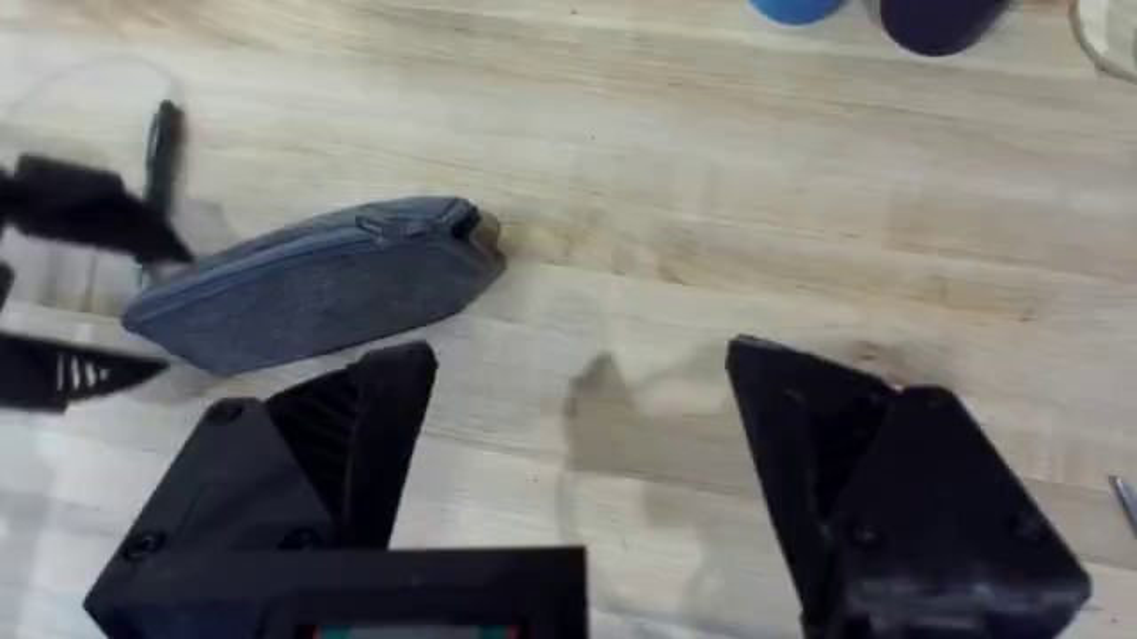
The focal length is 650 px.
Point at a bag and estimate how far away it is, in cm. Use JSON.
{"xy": [320, 283], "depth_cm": 40.6}
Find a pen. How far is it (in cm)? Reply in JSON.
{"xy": [164, 146], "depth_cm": 50.0}
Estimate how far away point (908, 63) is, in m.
0.46
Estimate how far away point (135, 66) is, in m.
0.52
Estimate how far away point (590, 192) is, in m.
0.47
